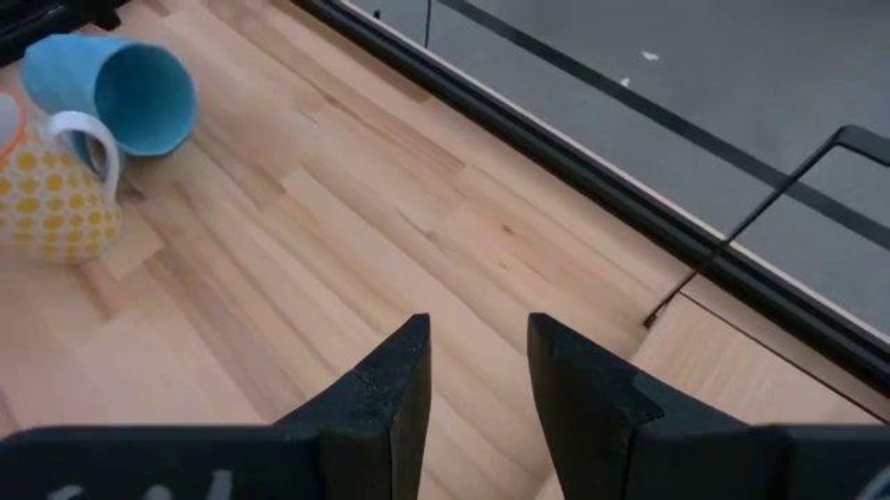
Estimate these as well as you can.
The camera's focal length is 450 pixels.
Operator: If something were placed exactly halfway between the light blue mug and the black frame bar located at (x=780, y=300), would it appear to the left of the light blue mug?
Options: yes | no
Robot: no
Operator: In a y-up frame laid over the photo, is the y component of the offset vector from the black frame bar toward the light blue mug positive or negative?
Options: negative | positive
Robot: positive
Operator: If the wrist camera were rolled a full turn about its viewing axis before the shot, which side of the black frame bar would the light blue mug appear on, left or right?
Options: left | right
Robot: left
